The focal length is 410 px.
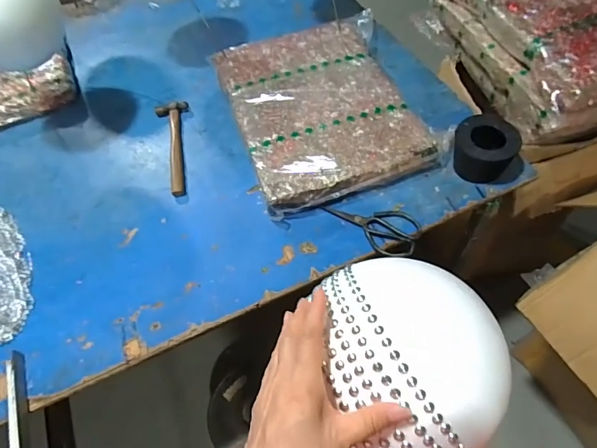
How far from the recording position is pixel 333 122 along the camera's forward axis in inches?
34.44

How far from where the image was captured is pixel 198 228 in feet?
2.698

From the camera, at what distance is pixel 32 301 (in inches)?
29.71

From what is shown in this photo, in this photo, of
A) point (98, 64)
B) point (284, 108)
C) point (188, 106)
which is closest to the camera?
point (284, 108)

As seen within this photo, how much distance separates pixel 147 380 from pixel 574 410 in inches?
50.47

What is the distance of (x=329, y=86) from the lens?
945mm

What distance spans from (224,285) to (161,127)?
1.529 ft

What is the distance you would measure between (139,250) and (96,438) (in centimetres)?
80.4

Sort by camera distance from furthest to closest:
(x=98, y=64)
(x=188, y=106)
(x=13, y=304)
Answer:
1. (x=98, y=64)
2. (x=188, y=106)
3. (x=13, y=304)

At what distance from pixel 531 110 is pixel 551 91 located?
0.078 m

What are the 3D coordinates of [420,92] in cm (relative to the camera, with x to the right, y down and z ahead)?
(29.3, -31.2, 100.2)

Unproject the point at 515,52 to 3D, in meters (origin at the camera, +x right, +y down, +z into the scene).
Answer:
(0.479, -0.374, 0.916)

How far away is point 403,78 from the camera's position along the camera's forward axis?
3.385 ft

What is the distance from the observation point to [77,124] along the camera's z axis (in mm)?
1052

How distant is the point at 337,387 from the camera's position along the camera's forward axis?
0.296m

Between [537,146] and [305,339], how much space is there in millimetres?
859

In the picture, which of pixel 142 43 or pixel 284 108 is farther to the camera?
pixel 142 43

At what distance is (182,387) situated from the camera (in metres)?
1.307

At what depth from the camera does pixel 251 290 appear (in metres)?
0.719

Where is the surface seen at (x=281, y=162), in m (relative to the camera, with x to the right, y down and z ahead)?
(-0.032, -0.119, 0.825)

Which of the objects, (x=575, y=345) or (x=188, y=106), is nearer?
(x=575, y=345)

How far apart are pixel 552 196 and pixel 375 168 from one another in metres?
0.518
